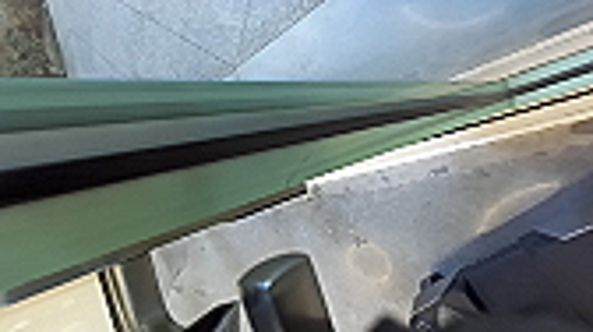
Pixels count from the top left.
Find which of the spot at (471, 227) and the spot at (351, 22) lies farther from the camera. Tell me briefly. The spot at (351, 22), by depth.
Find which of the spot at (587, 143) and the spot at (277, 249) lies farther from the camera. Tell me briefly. The spot at (277, 249), by depth.
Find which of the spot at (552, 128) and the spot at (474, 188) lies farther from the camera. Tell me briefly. The spot at (474, 188), by depth.
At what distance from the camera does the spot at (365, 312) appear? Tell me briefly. About 136.4 cm from the camera.
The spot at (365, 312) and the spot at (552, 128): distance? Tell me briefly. Approximately 97.3 cm.
